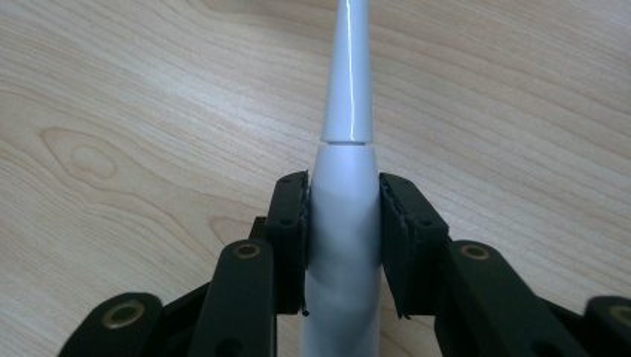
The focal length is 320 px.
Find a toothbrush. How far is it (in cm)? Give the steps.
Position in the image: (340, 323)
Endpoints: (312, 178), (376, 179)
Apparent span = √((376 - 312)² + (179 - 178)²) = 64 px
Actual span ≈ 1.8 cm
Depth = focal length · actual span / apparent span = 320 · 1.8 / 64 = 9.0 cm
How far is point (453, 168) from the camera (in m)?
0.14
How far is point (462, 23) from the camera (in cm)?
15.3
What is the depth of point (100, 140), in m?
0.16
